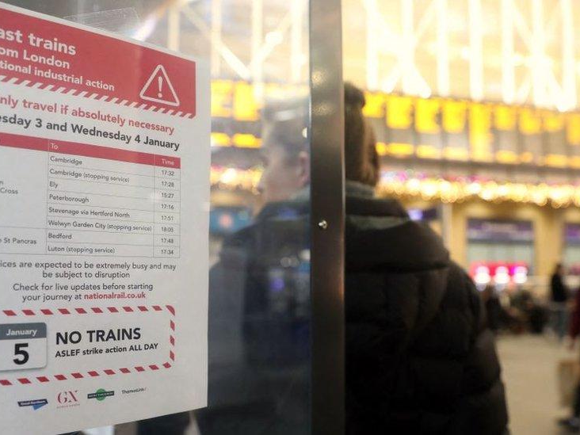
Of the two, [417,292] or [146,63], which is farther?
[417,292]

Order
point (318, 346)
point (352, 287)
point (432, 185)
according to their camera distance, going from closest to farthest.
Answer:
point (318, 346), point (352, 287), point (432, 185)

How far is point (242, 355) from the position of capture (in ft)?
4.48

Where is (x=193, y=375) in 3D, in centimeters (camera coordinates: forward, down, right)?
(119, 30, -18)

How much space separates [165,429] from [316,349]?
0.34 metres

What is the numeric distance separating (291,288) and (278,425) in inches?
11.8

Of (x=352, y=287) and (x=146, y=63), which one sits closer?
(x=146, y=63)

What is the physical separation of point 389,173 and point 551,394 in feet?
24.2

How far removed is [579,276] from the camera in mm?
16979

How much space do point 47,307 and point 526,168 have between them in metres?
16.1

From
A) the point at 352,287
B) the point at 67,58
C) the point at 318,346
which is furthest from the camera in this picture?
the point at 352,287

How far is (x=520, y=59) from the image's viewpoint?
54.5 ft

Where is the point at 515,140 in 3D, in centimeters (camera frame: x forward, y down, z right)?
(1536, -184, 539)

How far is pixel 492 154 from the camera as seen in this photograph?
15073mm

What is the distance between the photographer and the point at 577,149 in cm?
1631

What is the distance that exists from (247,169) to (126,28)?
386 mm

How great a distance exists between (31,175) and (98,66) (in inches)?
9.0

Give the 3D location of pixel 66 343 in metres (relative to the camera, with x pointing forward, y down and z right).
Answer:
(1.03, 0.21, -0.37)

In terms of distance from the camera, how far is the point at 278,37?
1.41 metres

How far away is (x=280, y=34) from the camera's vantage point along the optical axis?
140cm

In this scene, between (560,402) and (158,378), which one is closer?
(158,378)

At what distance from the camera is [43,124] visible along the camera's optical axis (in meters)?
1.02

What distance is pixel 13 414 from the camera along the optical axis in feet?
3.27
